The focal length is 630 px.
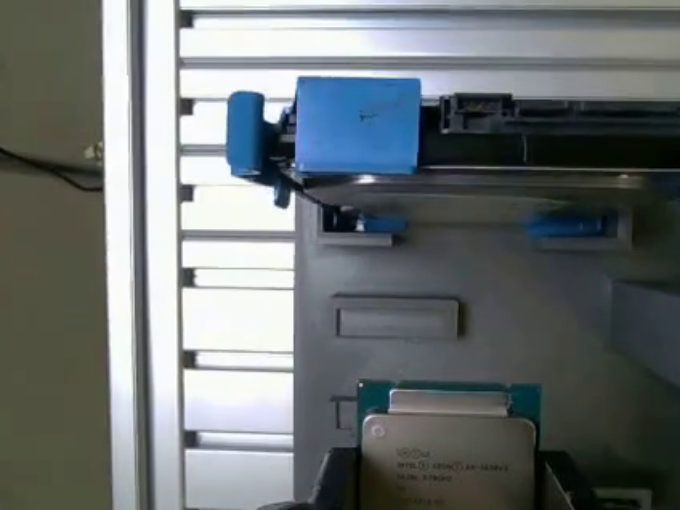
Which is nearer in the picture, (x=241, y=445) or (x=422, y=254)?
(x=422, y=254)

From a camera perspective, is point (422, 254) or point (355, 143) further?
point (422, 254)

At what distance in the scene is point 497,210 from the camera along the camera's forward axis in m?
0.274

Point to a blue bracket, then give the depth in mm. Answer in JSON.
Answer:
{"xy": [366, 127], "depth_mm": 130}

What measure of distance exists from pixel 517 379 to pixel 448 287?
5.2 centimetres

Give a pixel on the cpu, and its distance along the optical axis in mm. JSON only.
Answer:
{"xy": [446, 477], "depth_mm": 139}

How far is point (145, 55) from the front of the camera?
0.302m

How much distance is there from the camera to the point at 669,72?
0.883ft

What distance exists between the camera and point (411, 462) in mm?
141

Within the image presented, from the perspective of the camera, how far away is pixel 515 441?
5.42 inches

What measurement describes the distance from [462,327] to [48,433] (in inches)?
43.86

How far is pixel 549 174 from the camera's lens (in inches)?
5.18

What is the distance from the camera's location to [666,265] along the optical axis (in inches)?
10.38

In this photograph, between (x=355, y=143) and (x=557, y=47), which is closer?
(x=355, y=143)

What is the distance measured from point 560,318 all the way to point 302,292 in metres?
0.116

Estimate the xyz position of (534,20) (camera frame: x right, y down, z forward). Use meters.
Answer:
(0.086, -0.104, 0.277)

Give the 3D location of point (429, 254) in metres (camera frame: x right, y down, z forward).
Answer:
(0.040, 0.000, 0.279)

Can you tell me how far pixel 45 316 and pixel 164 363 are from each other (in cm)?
97.6

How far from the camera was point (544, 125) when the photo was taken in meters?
0.130
